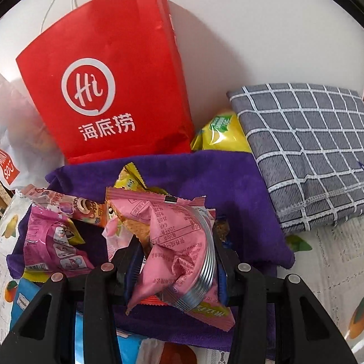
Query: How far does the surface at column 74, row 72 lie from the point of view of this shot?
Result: 15.3 cm
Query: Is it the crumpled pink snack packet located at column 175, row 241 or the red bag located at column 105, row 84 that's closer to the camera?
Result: the crumpled pink snack packet
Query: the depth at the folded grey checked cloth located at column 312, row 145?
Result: 18.9 cm
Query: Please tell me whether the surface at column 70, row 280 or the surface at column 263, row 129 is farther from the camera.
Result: the surface at column 263, row 129
